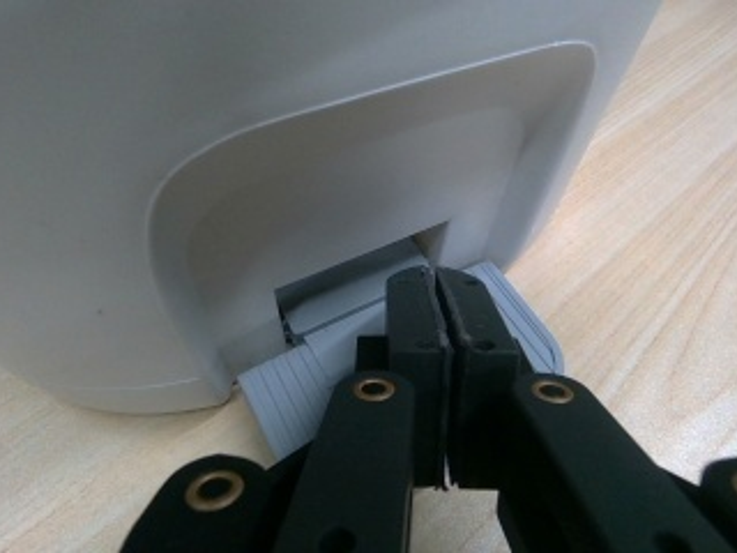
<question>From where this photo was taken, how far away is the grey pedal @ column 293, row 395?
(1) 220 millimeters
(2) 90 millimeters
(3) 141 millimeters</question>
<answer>(2) 90 millimeters</answer>
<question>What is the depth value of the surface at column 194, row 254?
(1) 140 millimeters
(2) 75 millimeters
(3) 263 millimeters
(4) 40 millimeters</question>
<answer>(2) 75 millimeters</answer>
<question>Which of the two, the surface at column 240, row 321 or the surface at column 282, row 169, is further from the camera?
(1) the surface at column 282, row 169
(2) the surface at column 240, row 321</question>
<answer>(2) the surface at column 240, row 321</answer>
